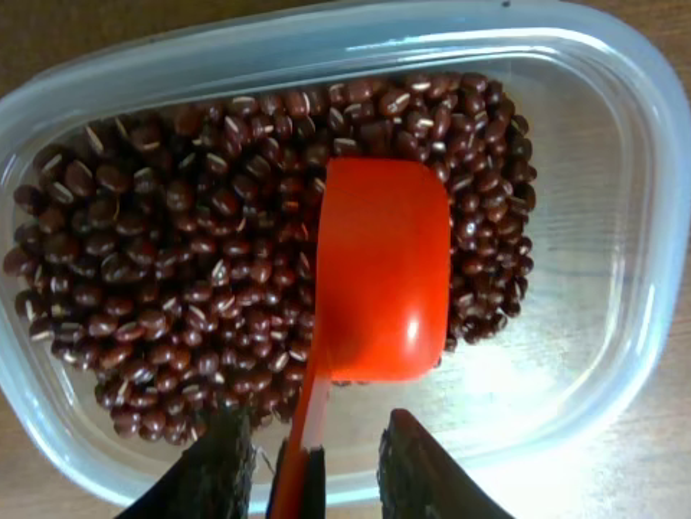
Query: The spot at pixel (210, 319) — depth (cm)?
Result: approximately 11.9 cm
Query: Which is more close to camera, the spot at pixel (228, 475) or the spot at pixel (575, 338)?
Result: the spot at pixel (228, 475)
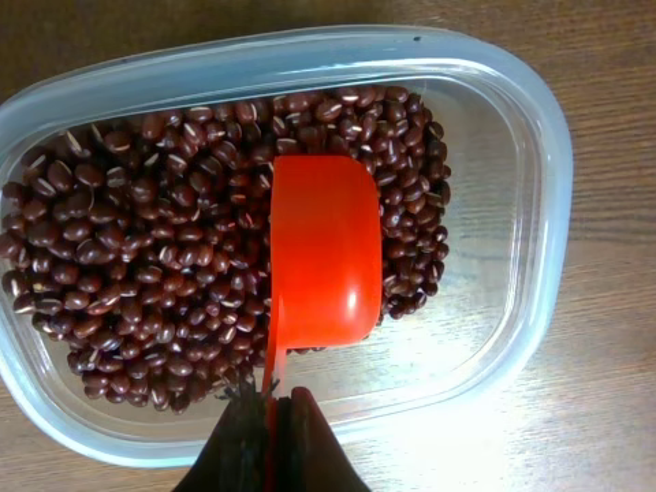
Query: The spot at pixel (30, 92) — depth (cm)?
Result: approximately 9.3 cm
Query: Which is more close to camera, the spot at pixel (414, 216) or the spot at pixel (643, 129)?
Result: the spot at pixel (414, 216)
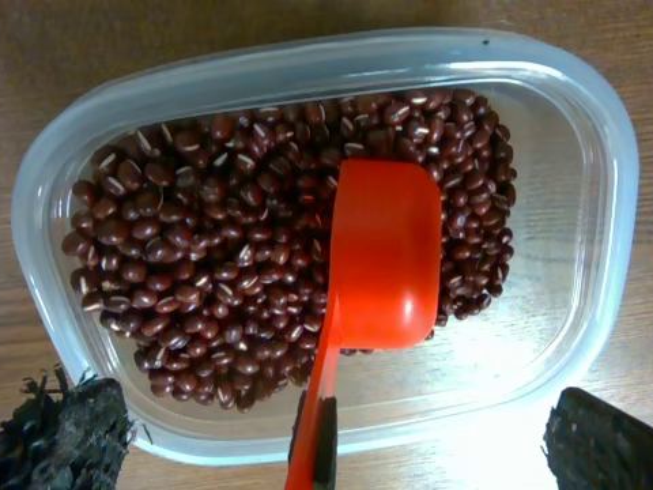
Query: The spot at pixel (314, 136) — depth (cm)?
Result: approximately 13.0 cm
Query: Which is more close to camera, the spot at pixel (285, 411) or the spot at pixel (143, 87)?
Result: the spot at pixel (143, 87)
